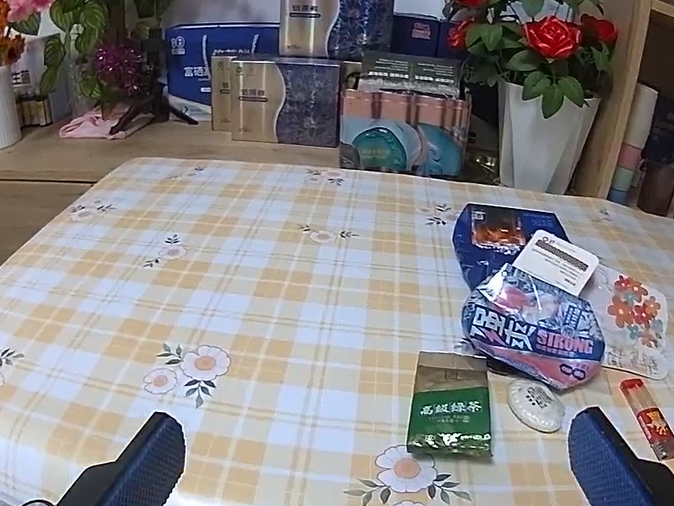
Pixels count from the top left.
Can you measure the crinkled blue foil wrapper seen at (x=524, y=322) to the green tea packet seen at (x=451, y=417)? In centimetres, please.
roughly 12.0 centimetres
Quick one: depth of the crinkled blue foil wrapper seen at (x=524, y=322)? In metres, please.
roughly 0.381 metres
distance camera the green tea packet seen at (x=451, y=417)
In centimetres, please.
roughly 30.4 centimetres
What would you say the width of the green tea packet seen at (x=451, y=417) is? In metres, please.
roughly 0.055 metres
